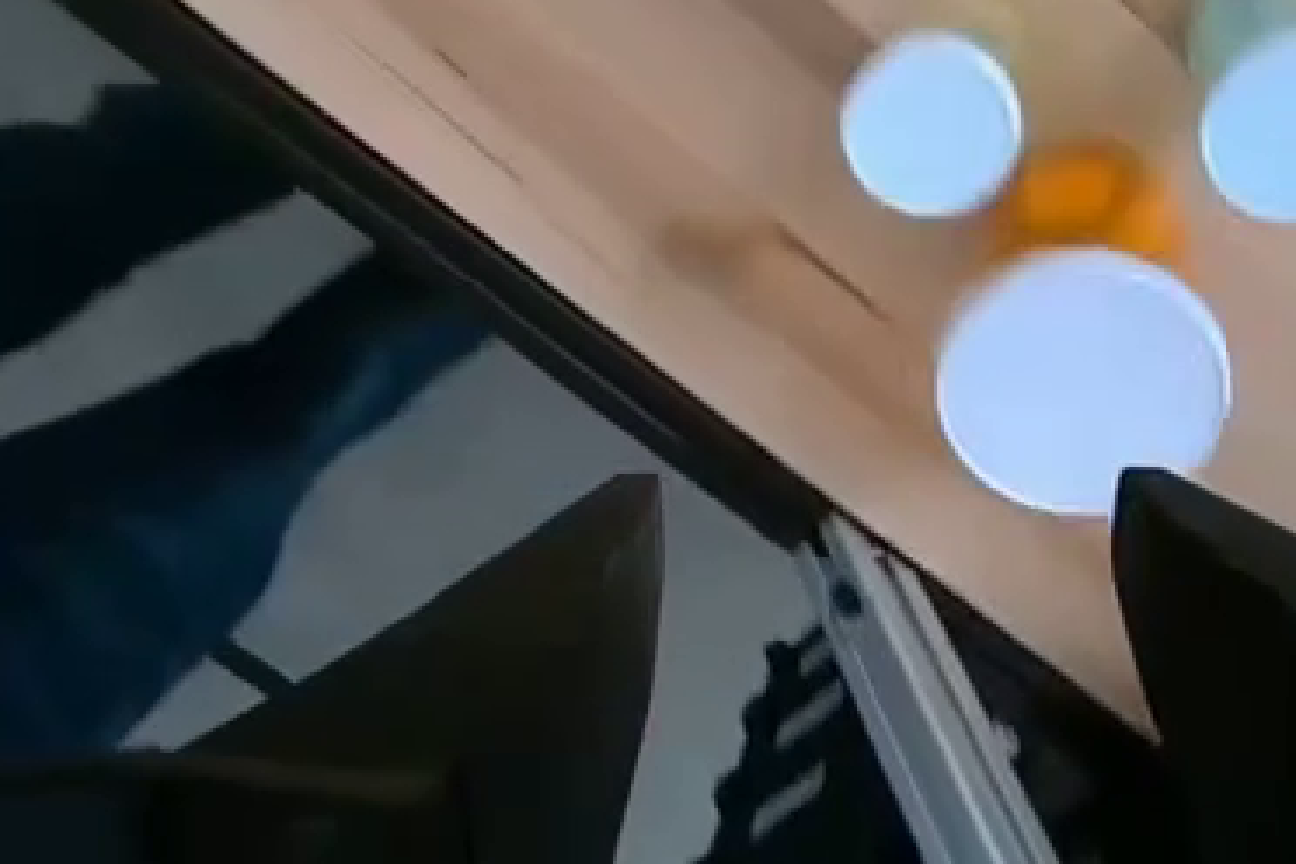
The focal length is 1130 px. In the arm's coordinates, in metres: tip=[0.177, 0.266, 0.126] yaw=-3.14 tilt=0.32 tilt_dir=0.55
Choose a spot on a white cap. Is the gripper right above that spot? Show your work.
White cap: pixel (1088, 353)
Where the gripper would land: (1041, 82)
Error right in the image ≈ 0.016 m
Error up in the image ≈ -0.021 m
Image right, in the arm's axes = (cos(yaw), sin(yaw)) = (cos(-3.14), sin(-3.14)) = (-1.000, -0.002)
Image up, in the arm's axes = (-sin(yaw), cos(yaw)) = (0.002, -1.000)
Move = error right * image right + error up * image up = 0.016 * (-1.000, -0.002) + (-0.021) * (0.002, -1.000) = (-0.016, 0.021) m
Goal = tip + move = (0.177, 0.266) + (-0.016, 0.021) = (0.161, 0.287) m
Length of the move = sqrt((-0.016)^2 + 0.021^2) = 0.026 m
Lined up (within 0.02 m)? 0.026 >= 0.02, so no
